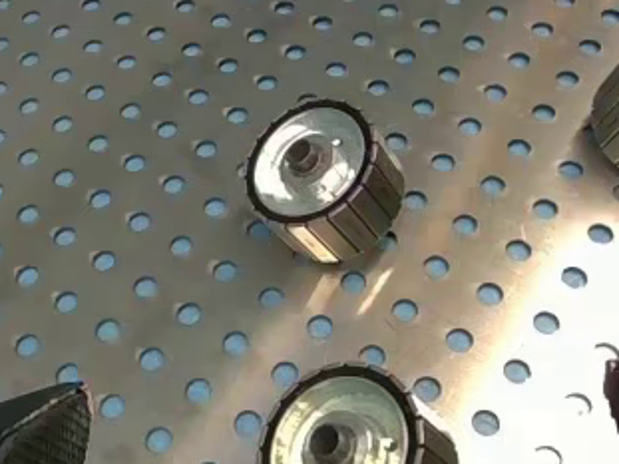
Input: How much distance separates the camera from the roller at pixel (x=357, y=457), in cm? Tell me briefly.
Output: Somewhere near 18 cm.
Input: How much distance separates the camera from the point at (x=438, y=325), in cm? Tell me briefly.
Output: Somewhere near 22 cm.
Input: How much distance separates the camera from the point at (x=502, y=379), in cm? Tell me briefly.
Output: Somewhere near 21 cm.
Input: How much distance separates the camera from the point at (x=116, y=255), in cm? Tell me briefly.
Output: Somewhere near 24 cm.
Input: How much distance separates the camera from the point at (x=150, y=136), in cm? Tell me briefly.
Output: Somewhere near 27 cm.
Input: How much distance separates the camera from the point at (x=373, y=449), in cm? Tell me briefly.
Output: Somewhere near 18 cm.
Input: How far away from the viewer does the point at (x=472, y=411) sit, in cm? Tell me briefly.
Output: It's about 20 cm away.
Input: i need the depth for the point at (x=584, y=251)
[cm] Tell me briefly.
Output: I'd estimate 22 cm.
